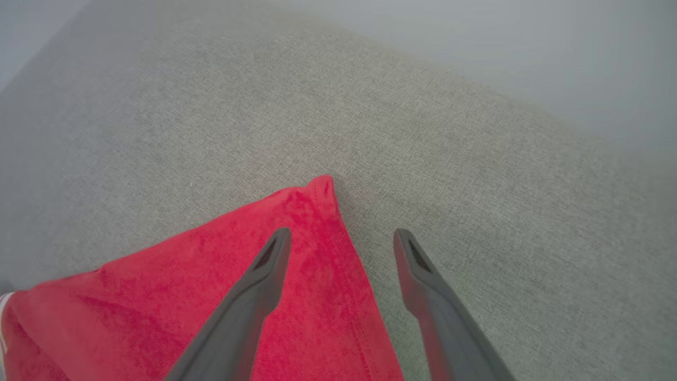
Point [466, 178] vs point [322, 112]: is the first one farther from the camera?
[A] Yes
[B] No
B
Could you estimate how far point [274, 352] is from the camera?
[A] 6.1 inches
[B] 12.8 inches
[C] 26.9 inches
A
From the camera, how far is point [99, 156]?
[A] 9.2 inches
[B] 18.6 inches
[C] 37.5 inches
A
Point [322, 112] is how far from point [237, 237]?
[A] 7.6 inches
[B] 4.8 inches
B
